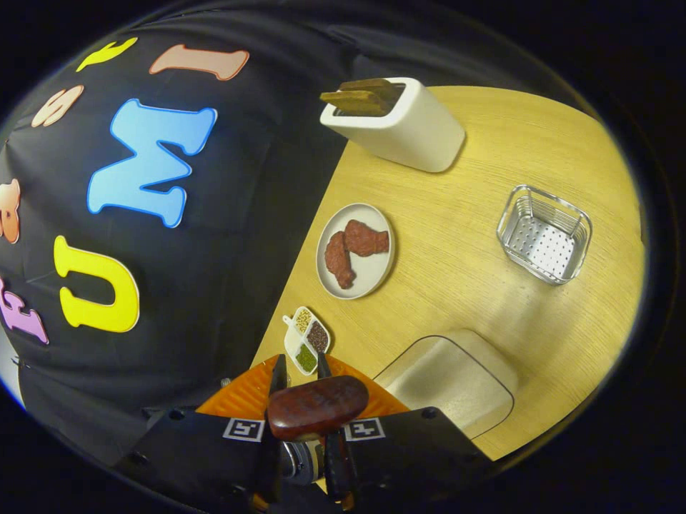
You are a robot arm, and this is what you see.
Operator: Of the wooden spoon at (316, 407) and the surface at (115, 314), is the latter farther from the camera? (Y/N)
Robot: Y.
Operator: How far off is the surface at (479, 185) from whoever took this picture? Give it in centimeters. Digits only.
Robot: 28.6
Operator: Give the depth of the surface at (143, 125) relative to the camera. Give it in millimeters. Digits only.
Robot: 300
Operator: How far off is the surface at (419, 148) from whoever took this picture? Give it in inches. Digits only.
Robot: 10.7
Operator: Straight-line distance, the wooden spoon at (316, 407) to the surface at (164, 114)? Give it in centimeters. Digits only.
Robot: 68.7
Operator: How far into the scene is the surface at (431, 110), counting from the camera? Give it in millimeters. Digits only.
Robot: 231
